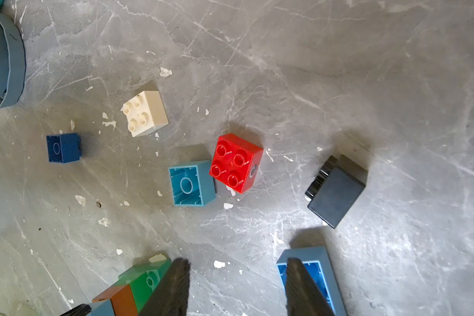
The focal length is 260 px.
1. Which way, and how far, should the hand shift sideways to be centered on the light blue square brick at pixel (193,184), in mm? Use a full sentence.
To be in line with the light blue square brick at pixel (193,184), the fingertips should slide 33 mm left.
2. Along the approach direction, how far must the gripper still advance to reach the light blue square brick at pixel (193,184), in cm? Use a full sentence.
Looking down the gripper's axis, the fingertips are behind the light blue square brick at pixel (193,184) by 11.0 cm.
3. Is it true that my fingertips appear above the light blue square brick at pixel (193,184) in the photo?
No.
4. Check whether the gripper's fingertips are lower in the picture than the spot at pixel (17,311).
No.
